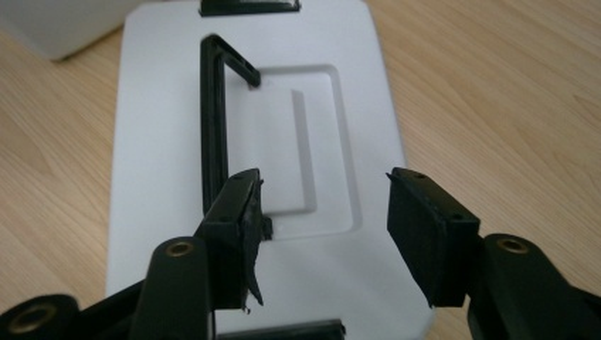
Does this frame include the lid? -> Yes.
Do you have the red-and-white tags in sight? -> No.
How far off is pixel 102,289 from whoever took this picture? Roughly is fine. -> That's 18 centimetres.
